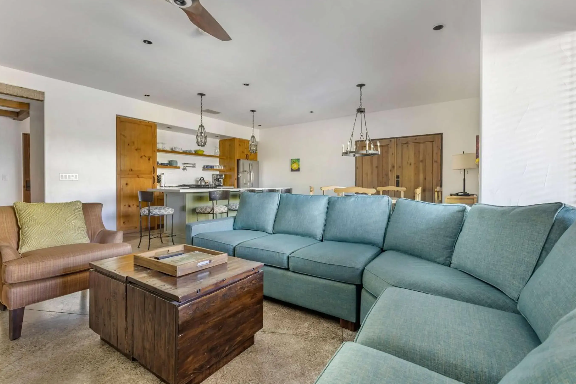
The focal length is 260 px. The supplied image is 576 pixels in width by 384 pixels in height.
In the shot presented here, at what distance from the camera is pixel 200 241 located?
8.73 ft

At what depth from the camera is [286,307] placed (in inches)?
86.7

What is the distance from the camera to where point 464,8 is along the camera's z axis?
7.61ft

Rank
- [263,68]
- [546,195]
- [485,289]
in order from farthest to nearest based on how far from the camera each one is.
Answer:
[263,68] > [546,195] > [485,289]

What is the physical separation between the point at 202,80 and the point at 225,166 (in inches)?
141

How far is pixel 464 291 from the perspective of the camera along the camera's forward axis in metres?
1.32

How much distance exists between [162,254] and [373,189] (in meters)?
3.04

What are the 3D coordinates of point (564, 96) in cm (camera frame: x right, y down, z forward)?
(189, -65, 168)

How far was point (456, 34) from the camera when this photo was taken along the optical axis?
2.75 meters

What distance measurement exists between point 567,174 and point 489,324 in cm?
144

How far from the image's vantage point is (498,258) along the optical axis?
4.34ft

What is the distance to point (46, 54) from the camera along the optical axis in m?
3.43

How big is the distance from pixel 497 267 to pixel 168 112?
6.23 metres

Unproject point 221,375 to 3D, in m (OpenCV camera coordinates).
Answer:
(-0.35, 0.99, 1.44)

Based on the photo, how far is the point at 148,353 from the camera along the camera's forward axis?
1388 millimetres

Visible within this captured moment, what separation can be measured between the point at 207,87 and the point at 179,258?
366cm

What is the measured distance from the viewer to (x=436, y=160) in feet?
17.5

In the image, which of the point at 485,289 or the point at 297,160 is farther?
the point at 297,160

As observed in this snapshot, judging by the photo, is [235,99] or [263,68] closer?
[263,68]

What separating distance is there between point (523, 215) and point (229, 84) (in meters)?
4.22

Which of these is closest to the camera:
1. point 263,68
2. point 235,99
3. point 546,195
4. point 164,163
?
point 546,195

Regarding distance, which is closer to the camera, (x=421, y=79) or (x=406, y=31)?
(x=406, y=31)

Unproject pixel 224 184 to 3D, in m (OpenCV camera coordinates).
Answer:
(-1.81, -0.24, 7.56)
